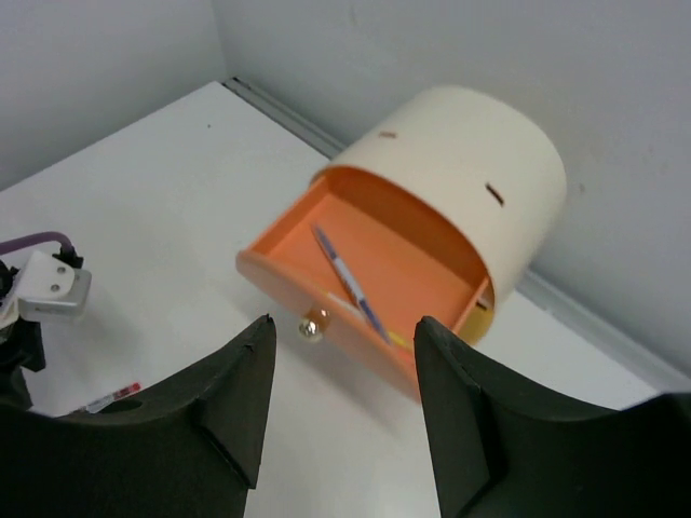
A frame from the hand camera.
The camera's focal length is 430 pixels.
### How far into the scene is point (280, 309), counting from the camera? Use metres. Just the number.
0.564

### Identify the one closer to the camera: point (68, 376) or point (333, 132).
point (68, 376)

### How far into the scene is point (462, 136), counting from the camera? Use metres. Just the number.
0.387

